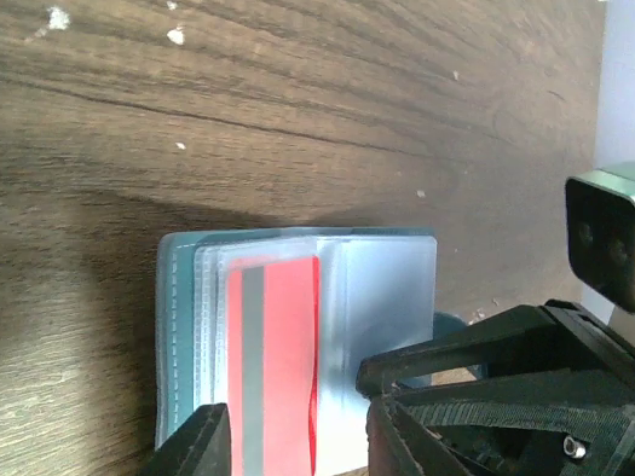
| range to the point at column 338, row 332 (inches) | 7.2 |
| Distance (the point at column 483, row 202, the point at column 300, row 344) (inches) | 8.5 |
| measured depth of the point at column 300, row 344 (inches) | 6.4 |
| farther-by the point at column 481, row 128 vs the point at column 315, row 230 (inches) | 5.4 |
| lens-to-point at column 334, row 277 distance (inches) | 7.1 |
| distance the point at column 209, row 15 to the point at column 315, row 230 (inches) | 3.2 |
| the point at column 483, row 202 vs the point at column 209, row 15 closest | point at column 209, row 15 |
